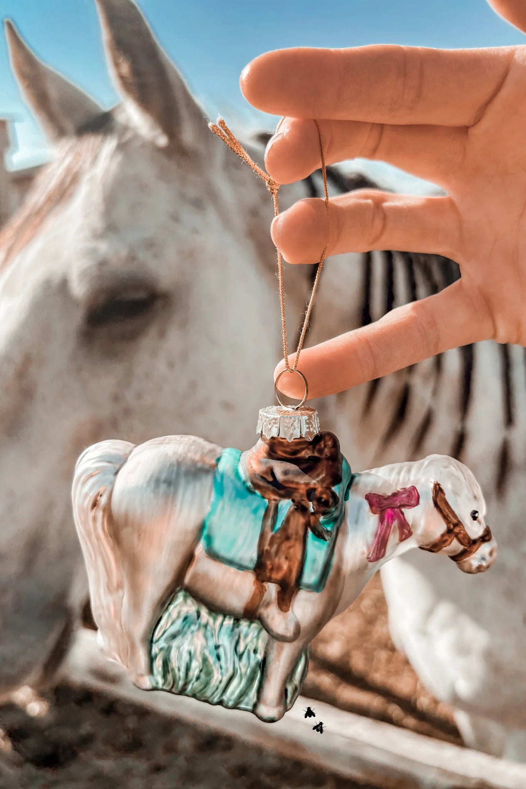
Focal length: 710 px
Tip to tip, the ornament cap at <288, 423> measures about 15 mm.
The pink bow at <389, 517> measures 13 mm across.
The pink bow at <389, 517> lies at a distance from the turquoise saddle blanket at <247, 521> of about 36 mm.
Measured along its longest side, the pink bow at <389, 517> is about 20 mm.
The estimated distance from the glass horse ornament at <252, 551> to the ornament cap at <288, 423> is 33 mm.
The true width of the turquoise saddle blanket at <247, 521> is 37 mm.
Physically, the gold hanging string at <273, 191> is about 72 mm in length.
